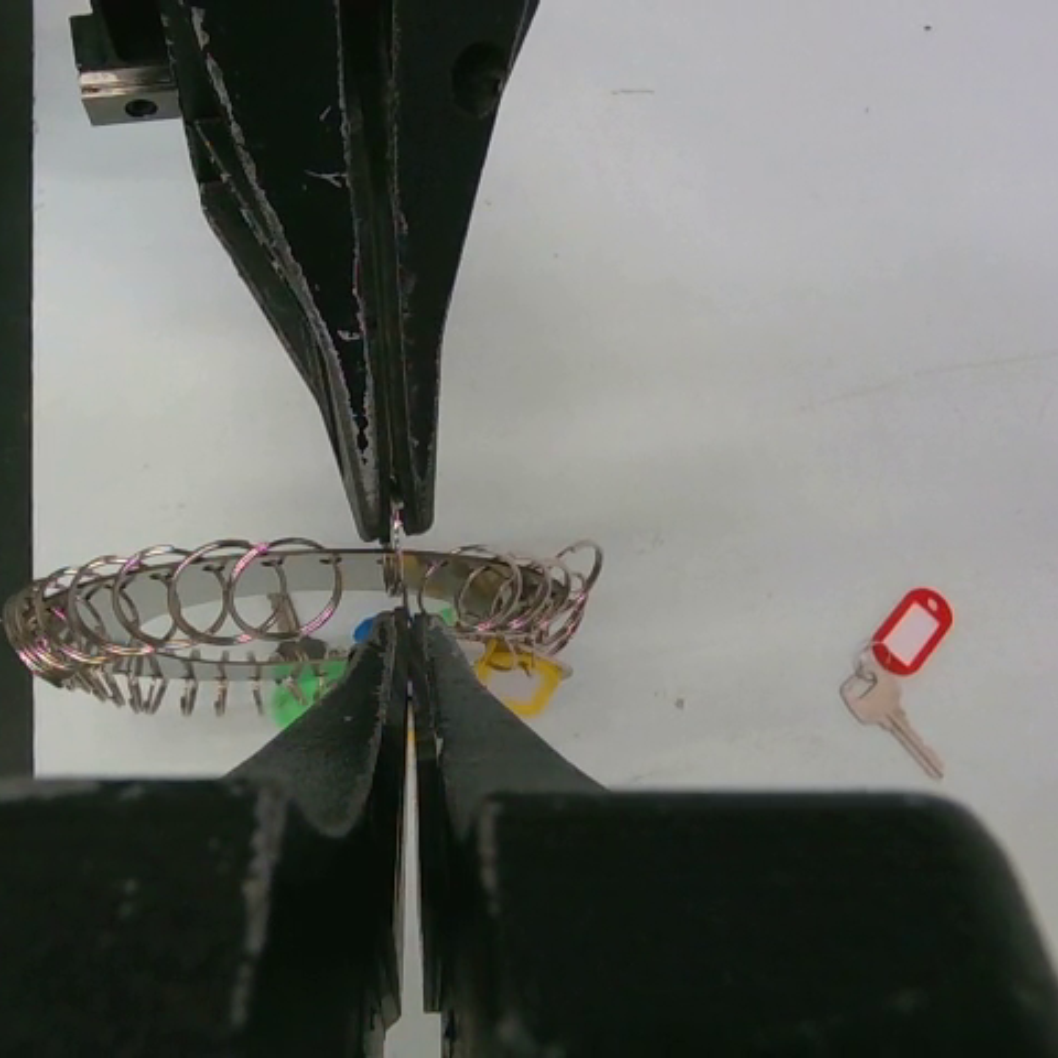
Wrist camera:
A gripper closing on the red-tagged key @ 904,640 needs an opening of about 2.2 centimetres.
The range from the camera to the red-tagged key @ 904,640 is 37.2 centimetres.
